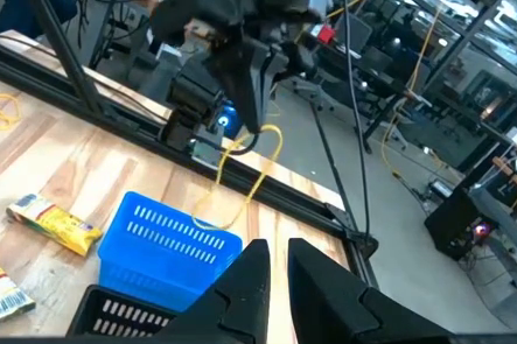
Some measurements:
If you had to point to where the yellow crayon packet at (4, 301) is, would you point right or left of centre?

Left.

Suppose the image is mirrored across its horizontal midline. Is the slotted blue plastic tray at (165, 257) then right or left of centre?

Left.

